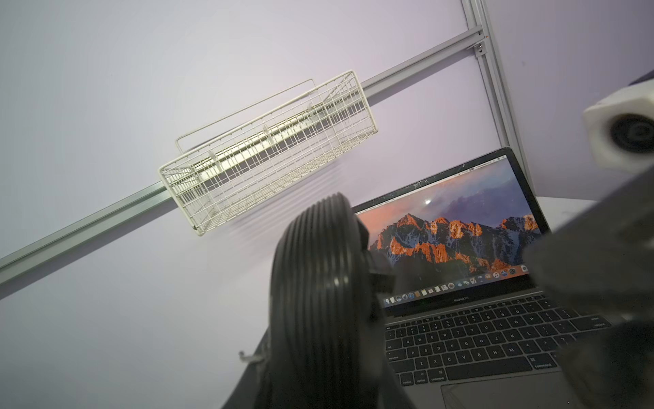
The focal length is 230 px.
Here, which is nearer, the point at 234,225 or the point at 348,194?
the point at 234,225

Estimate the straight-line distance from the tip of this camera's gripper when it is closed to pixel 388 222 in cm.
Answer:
36.0

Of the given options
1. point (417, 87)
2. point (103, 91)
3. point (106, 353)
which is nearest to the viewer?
point (103, 91)

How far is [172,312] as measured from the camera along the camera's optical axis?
1.377 ft

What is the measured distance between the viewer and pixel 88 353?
0.389m

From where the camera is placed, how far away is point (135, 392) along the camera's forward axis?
414 millimetres

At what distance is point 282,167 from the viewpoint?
443 millimetres

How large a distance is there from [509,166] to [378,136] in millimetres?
238

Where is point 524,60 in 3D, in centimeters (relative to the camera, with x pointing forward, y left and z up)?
(50.0, -44.1, 28.8)

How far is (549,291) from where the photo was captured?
0.050 meters

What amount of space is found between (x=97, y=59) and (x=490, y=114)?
0.811 metres

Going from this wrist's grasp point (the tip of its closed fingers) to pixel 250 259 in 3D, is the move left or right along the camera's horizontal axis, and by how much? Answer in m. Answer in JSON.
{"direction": "left", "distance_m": 0.140}

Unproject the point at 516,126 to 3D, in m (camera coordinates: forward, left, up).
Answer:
(0.569, -0.483, 0.175)

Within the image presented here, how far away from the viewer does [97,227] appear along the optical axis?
356 millimetres

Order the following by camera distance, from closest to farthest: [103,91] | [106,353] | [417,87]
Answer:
[103,91]
[106,353]
[417,87]

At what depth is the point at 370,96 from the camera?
0.467 metres

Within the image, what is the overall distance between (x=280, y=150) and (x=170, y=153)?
0.183 meters

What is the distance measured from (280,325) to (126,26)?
0.513 m

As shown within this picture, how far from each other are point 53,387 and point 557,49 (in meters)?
1.072

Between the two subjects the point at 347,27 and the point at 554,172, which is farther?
the point at 554,172

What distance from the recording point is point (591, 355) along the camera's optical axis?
6.2cm

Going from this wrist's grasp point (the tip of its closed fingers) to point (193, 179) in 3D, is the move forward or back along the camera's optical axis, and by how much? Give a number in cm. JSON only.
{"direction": "forward", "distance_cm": 27.8}

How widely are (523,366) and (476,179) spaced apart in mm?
246

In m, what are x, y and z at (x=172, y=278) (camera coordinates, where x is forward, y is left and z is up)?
(0.415, 0.270, -0.130)

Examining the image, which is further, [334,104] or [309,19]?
[309,19]

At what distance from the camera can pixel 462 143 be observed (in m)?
0.571

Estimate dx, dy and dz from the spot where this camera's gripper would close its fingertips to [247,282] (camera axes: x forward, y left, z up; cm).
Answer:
(35.7, 14.6, -9.9)
